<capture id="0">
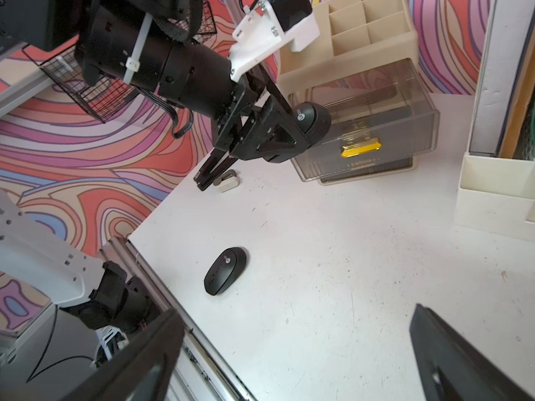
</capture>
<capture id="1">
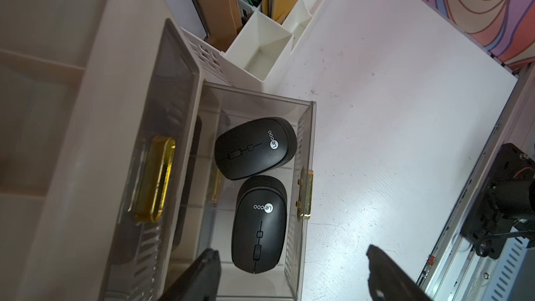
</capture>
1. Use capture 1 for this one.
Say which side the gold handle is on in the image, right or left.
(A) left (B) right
A
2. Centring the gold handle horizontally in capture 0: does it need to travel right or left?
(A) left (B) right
A
